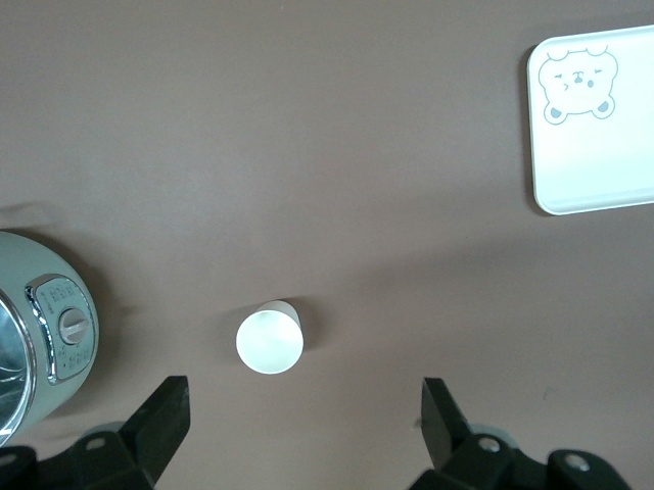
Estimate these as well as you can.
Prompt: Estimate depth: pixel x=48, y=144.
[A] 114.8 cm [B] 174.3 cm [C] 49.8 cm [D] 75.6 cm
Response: [C] 49.8 cm

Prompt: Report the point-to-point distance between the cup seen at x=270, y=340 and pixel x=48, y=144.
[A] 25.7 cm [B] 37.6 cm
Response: [B] 37.6 cm

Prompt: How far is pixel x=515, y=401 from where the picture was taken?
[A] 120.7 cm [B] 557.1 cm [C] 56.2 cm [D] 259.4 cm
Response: [C] 56.2 cm

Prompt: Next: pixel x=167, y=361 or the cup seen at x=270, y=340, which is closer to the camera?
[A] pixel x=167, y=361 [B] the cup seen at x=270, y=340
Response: [B] the cup seen at x=270, y=340

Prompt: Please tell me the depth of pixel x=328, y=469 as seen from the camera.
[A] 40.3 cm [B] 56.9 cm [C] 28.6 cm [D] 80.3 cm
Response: [B] 56.9 cm

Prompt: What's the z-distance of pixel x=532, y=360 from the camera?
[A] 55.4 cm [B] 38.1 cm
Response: [A] 55.4 cm

